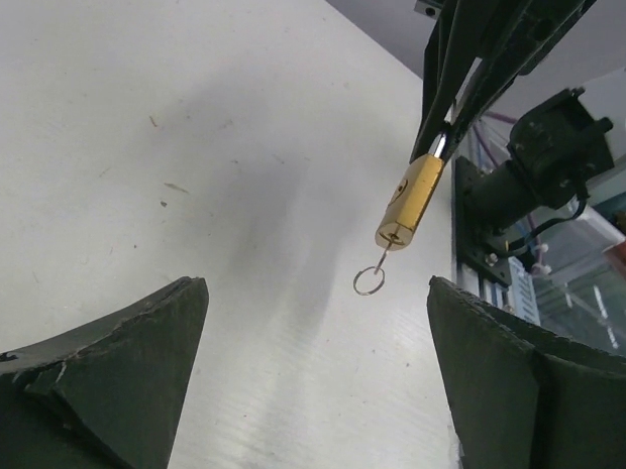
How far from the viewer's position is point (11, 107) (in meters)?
0.217

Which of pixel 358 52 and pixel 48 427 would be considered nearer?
pixel 48 427

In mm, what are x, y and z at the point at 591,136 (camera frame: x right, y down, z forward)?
(245, -86, 345)

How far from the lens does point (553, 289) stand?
470 millimetres

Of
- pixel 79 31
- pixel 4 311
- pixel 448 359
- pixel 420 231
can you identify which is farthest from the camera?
pixel 420 231

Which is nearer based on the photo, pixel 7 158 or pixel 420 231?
pixel 7 158

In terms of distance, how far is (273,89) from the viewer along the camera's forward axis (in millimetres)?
373

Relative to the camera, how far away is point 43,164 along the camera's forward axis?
0.209 meters

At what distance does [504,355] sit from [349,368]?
0.166 m

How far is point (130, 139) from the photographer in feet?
0.818

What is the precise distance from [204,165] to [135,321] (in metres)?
0.188

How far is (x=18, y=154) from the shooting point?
0.204m

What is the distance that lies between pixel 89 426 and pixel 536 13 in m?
0.209

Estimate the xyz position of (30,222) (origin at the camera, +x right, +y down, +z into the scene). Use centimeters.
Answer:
(-13.6, -0.6, 18.9)

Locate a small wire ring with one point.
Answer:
(369,281)

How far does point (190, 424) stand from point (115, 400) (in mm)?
105

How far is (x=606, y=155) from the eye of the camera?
1.151ft

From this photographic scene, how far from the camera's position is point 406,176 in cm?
20.1
